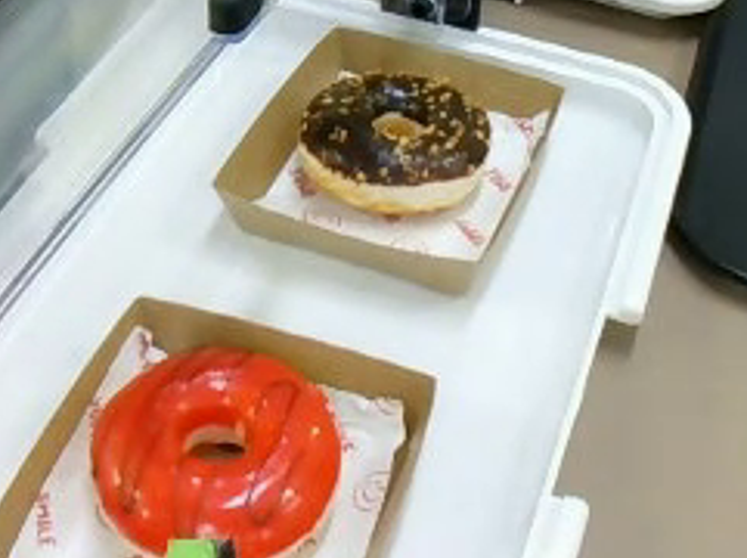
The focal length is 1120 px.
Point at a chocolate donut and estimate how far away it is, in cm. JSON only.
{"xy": [392, 144], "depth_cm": 56.4}
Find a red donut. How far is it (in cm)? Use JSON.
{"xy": [221, 441], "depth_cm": 43.3}
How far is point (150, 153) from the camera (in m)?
0.586
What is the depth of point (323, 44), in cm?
63.3
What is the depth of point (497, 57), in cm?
64.6
